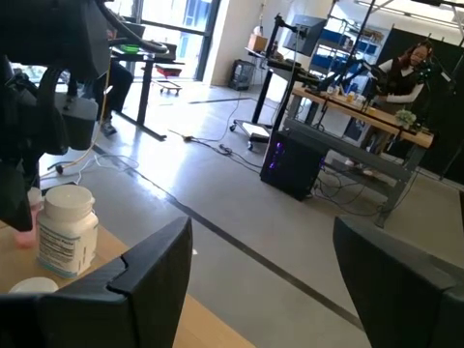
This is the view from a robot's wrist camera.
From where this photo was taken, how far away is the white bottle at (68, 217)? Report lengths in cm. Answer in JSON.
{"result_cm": 28}
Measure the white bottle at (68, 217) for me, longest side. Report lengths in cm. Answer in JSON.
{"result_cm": 9}
